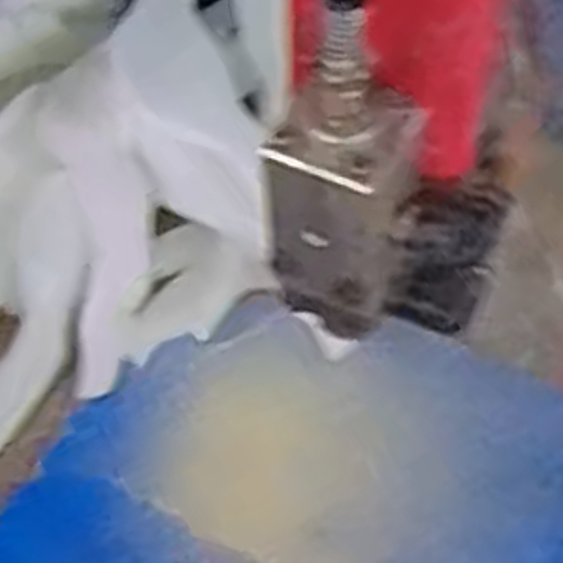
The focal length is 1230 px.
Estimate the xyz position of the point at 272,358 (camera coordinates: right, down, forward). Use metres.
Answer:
(-0.005, 0.041, 0.650)

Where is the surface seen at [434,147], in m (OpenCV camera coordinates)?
(0.043, -0.038, 0.349)

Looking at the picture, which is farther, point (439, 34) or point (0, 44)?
point (0, 44)

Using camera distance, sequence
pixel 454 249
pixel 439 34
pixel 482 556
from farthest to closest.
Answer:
pixel 482 556 > pixel 454 249 > pixel 439 34

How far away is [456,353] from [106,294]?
0.186 meters

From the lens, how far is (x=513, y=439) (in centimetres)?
61.9

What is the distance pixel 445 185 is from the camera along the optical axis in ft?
1.178

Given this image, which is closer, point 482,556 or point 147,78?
point 482,556

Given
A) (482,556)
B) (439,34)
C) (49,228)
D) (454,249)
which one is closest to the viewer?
(439,34)

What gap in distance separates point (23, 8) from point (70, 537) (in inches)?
10.51

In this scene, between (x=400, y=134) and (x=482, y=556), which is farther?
(x=482, y=556)

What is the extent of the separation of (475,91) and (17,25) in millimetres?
351

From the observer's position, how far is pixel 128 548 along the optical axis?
1.945ft

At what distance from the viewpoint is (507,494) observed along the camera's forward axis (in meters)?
0.604

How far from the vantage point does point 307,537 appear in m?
0.597

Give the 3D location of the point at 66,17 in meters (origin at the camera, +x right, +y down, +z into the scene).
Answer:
(-0.116, -0.142, 0.657)

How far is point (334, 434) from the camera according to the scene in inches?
24.68

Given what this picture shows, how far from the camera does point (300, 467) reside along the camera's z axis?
0.616 metres

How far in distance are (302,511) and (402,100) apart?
0.316 m

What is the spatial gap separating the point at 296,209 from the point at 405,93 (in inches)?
1.75

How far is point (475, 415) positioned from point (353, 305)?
28.0 centimetres

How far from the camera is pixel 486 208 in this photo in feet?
1.152

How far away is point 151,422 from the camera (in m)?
0.631
